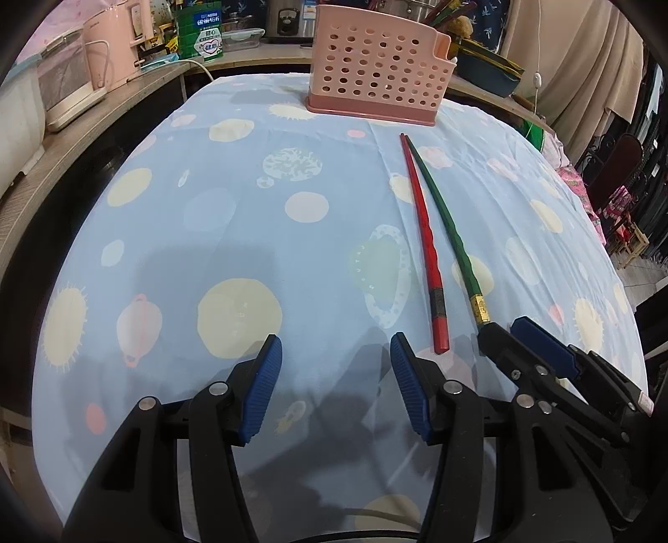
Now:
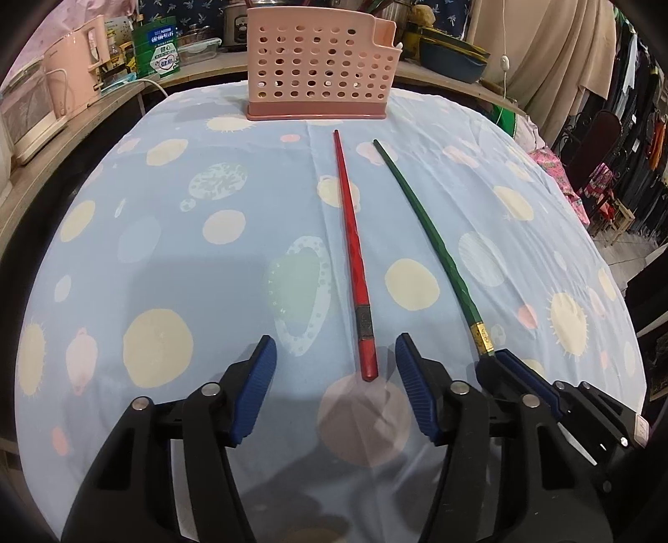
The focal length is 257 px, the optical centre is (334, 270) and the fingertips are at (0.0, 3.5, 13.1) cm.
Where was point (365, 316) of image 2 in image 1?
[439, 298]
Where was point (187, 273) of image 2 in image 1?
[271, 246]
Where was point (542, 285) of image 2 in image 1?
[569, 290]
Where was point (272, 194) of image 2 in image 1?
[349, 183]
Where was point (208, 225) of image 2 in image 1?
[290, 203]
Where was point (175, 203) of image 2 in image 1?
[250, 180]
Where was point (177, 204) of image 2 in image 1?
[253, 180]
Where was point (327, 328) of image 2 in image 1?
[409, 306]
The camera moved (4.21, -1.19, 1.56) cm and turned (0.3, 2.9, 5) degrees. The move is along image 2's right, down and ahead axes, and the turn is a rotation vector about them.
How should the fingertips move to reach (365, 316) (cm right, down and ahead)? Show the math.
Same point in image 1: (439, 298)
Lens distortion: too large to triangulate
Depth by eye ≈ 13.5 cm
Right of the camera = (x − centre x) × depth ÷ focal length = (365 − 334) × 13.5 ÷ 257 = 1.6 cm
Down from the camera = (y − centre y) × depth ÷ focal length = (316 − 270) × 13.5 ÷ 257 = 2.4 cm
From the fingertips = (right, down, depth) − fingertips = (1.6, 2.4, 13.5) − (0.0, 3.5, 13.1) = (1.6, -1.1, 0.4) cm
Would the fingertips close on that exact spot? maybe
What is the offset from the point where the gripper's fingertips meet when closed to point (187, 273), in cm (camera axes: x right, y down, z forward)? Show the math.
Same point in image 1: (271, 246)
Lens distortion: too large to triangulate
Depth by eye ≈ 13.9 cm
Right of the camera ≈ -9.0 cm
Down from the camera ≈ 0.2 cm
From the fingertips = (right, down, depth) − fingertips = (-9.0, 0.2, 13.9) − (0.0, 3.5, 13.1) = (-9.0, -3.3, 0.8) cm
Would the fingertips close on that exact spot? no
